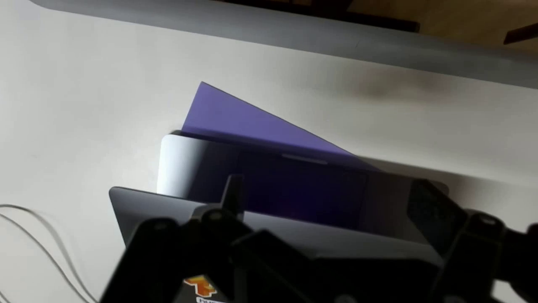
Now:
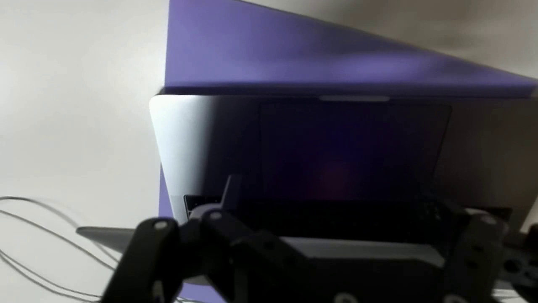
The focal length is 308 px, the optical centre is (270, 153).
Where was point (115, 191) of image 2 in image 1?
[107, 217]
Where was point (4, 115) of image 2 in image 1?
[46, 140]
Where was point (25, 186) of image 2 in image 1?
[33, 199]
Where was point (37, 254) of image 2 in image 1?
[10, 265]
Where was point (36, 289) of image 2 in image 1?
out of view
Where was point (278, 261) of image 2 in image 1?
on the gripper
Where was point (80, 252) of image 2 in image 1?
[51, 269]
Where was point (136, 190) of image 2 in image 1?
hidden
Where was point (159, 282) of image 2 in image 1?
on the gripper
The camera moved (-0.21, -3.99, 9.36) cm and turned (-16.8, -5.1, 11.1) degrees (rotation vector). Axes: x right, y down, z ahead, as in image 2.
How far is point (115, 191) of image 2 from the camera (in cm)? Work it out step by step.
Same point in image 1: (107, 217)
Lens distortion: small
With the camera's turn undone = (107, 217) rotated by (16.8, 5.1, -11.1) degrees = (150, 151)
Shift in y = 151 - 191 = -40 px
Pixels from centre = 151 - 153 = -2 px
Depth = (focal length * move down - pixels from centre * move ahead) / shift = (308 * (-3.99) - (-2) * 9.36) / (-40) = (-1228.92 - (-18.72)) / (-40) = -1210.2 / (-40) = 30.3 cm
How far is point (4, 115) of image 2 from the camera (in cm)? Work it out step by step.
Same point in image 1: (46, 140)
Lens distortion: small
With the camera's turn undone = (46, 140) rotated by (16.8, 5.1, -11.1) degrees = (72, 91)
Shift in x = 72 - 4 = 68 px
Pixels from centre = 72 - 270 = -198 px
Depth = (focal length * move right - pixels from centre * move ahead) / shift = (308 * (-0.21) - (-198) * 9.36) / 68 = (-64.68 - (-1853.28)) / 68 = 1788.6 / 68 = 26.3 cm
